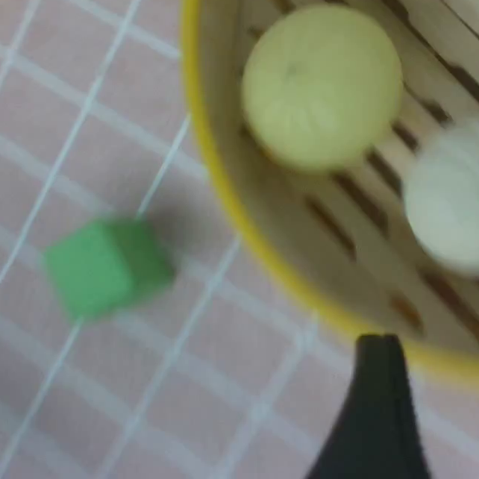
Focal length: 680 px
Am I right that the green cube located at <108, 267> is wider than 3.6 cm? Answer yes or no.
Yes
